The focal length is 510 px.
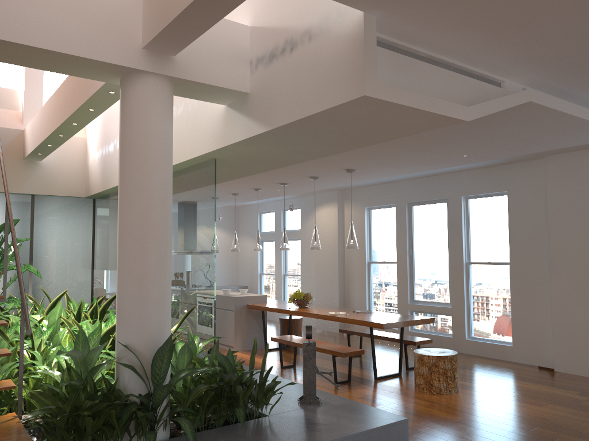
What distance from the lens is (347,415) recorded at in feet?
11.3

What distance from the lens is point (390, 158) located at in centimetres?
564

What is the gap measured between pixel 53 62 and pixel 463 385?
5088 millimetres

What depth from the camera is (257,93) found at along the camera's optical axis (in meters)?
3.45

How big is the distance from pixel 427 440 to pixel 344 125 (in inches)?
101

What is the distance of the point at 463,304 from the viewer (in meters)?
7.57

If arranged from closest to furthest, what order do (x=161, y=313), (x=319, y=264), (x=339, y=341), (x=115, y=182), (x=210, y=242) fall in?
(x=161, y=313) → (x=210, y=242) → (x=115, y=182) → (x=339, y=341) → (x=319, y=264)

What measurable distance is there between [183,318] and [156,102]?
188 centimetres

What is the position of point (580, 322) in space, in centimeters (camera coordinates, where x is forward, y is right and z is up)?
(612, 343, -123)

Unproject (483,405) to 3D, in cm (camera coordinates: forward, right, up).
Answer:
(491, 182, -178)

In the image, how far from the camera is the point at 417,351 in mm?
5556

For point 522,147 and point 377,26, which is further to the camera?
point 522,147

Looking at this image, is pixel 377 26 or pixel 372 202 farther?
pixel 372 202

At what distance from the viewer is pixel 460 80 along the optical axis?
3323 millimetres

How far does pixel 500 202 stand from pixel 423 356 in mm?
2987

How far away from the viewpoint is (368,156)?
553 centimetres

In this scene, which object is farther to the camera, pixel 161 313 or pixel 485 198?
pixel 485 198

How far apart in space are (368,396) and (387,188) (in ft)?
14.5

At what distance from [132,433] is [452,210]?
604 centimetres

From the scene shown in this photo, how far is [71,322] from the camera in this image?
184 inches

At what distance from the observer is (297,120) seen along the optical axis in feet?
10.1

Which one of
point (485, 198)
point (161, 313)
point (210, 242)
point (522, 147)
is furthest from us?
point (485, 198)

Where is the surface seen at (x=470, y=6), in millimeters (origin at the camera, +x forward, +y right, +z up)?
(2579, 888, 1086)
